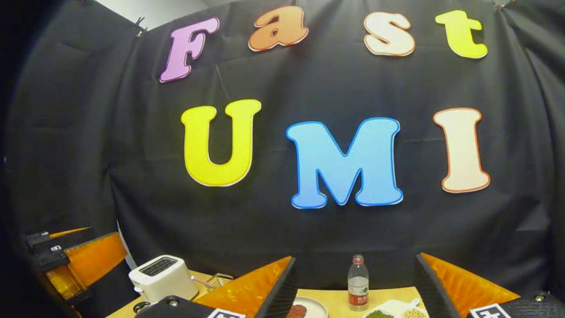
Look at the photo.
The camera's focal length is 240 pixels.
Q: is the surface at <360, 308> more distant from the lens than the surface at <259, 197>
Return a boolean.
A: false
Q: Taking 1000mm as the threshold, is the surface at <292, 32> beyond it from the camera? Return a boolean.
A: false
Q: Can you tell me whether the surface at <458, 265> or the surface at <179, 232> is closer to the camera?
A: That's the surface at <458, 265>.
Q: Depth of the surface at <257, 184> from the viewer (millimeters)?
A: Close to 765mm.
